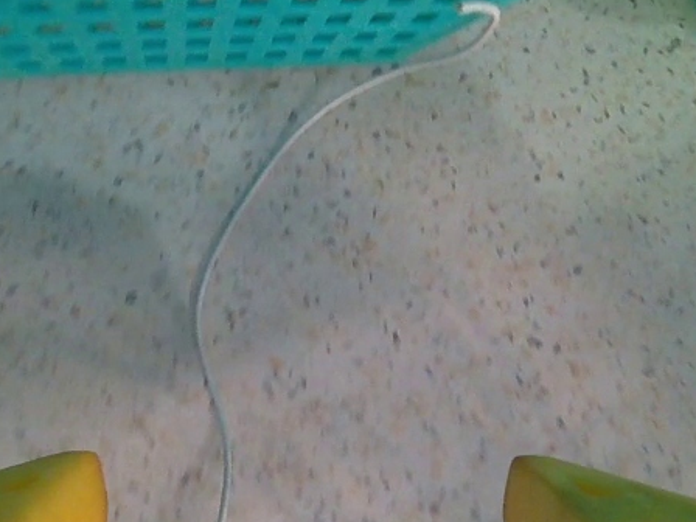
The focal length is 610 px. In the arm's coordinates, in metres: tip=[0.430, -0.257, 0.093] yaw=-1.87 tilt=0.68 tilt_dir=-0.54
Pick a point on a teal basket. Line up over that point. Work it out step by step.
Teal basket: at (97, 10)
Spot straight below the gripper: (250, 440)
Error right in the image ≈ -0.040 m
Error up in the image ≈ 0.088 m
Image right, in the arm's axes = (cos(yaw), sin(yaw)) = (cos(-1.87), sin(-1.87)) = (-0.295, -0.956)
Image up, in the arm's axes = (-sin(yaw), cos(yaw)) = (0.956, -0.295)
Move = error right × image right + error up × image up = -0.040 × (-0.295, -0.956) + 0.088 × (0.956, -0.295) = (0.096, 0.012) m
New position = tip + move = (0.430, -0.257) + (0.096, 0.012) = (0.526, -0.245) m
Distance to move = √(0.096² + 0.012²) = 0.097 m
Lined up before moving (within 0.02 m)? 0.097 ≥ 0.02, so no
